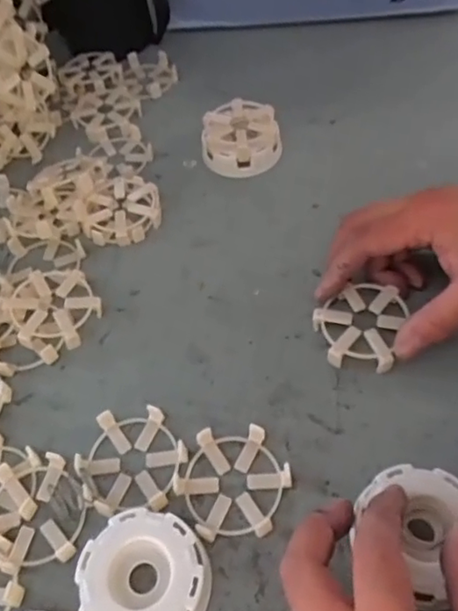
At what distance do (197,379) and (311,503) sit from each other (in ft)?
0.340

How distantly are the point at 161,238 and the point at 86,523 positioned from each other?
0.214 metres

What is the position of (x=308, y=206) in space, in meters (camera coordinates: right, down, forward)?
(0.062, -0.078, 0.468)

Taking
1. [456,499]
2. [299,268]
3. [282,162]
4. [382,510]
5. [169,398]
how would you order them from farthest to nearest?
[282,162], [299,268], [169,398], [456,499], [382,510]

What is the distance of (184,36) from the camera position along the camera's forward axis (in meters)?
0.634

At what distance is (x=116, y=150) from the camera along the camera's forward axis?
0.528 m

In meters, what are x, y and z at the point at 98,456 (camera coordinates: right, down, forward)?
(-0.078, 0.090, 0.360)

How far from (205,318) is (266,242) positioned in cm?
8.1

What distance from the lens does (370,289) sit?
1.300 feet

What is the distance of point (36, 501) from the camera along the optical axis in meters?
0.344

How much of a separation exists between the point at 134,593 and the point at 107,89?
443 mm

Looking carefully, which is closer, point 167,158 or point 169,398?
point 169,398

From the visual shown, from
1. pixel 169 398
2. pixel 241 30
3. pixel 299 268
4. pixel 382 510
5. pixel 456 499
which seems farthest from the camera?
pixel 241 30

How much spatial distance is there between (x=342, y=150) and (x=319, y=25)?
189mm

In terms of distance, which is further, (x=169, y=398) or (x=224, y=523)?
(x=169, y=398)

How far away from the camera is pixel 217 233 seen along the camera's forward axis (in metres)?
0.458

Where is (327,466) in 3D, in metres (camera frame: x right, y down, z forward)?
(0.056, 0.092, 0.346)

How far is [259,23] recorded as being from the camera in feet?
2.032

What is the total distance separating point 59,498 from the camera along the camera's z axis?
34.4 cm

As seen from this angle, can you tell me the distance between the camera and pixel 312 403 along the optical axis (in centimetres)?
36.9

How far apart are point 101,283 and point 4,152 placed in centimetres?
18.2

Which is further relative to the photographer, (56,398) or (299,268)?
(299,268)

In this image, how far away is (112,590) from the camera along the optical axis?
11.92 inches
